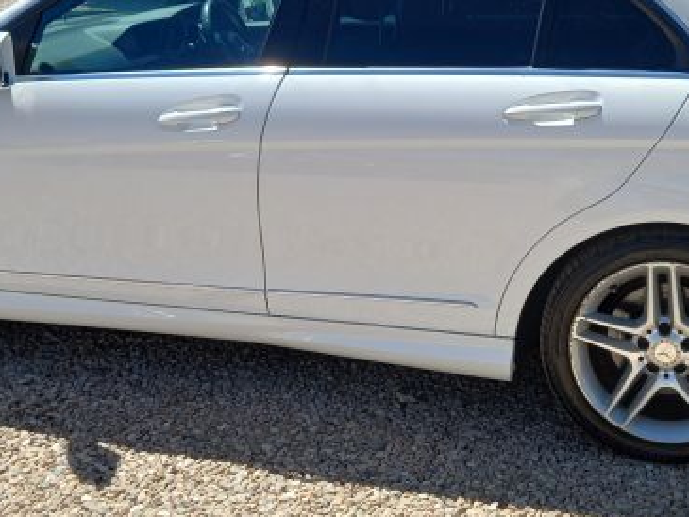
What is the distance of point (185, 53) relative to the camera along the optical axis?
361cm

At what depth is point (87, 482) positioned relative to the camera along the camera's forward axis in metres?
3.31

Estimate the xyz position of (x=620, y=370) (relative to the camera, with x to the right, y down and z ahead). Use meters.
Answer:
(0.76, 0.31, 3.34)

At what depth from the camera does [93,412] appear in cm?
370

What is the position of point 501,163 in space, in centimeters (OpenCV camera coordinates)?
(41, -25, 313)

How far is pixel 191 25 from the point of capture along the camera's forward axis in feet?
12.2

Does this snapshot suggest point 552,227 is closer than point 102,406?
Yes

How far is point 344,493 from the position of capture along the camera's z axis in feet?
10.6

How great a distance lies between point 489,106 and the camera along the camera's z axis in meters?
3.14

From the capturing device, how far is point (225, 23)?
3.68 metres

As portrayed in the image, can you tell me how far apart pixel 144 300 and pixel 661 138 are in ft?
5.20

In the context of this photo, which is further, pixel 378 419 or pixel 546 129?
pixel 378 419

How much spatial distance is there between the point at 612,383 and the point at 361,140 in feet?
3.18

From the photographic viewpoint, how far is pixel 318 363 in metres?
4.03

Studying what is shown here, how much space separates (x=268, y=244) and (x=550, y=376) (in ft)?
2.83

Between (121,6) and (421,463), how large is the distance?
5.50ft

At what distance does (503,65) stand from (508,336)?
739mm

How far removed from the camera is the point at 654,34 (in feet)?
10.3

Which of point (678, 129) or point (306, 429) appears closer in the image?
point (678, 129)

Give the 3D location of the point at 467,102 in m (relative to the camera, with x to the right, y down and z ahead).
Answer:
(0.33, -0.41, 3.17)

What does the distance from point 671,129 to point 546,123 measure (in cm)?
31
